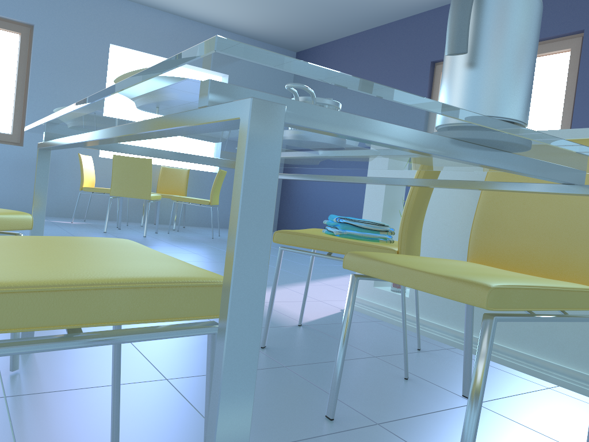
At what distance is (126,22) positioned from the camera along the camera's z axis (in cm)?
576

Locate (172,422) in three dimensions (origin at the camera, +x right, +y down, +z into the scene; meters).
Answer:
(-0.25, 0.41, 1.04)

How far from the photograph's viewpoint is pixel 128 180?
4.56 m

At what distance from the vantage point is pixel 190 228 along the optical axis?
606cm

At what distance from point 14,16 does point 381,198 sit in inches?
186

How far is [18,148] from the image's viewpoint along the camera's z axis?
5294 mm

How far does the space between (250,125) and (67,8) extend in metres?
5.98

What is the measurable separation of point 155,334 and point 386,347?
138 cm

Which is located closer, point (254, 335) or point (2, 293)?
point (254, 335)

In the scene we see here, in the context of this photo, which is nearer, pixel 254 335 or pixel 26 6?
pixel 254 335

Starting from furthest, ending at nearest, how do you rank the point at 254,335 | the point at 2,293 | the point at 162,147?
1. the point at 162,147
2. the point at 2,293
3. the point at 254,335

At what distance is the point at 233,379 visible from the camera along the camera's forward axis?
1.30ft

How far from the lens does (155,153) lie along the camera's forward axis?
4.66ft

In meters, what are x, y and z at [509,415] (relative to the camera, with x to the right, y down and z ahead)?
(0.54, 0.49, 1.29)

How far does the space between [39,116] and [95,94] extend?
5377 millimetres

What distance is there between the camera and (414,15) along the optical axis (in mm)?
5237

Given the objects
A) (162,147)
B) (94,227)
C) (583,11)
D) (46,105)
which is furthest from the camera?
(46,105)

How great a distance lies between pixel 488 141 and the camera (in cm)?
63

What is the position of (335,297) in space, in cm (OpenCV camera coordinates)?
(21, 40, 265)

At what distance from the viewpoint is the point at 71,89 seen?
5.52m

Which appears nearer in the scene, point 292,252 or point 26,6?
point 292,252

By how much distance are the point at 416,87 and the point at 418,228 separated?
154 inches

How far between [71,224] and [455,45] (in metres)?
4.91
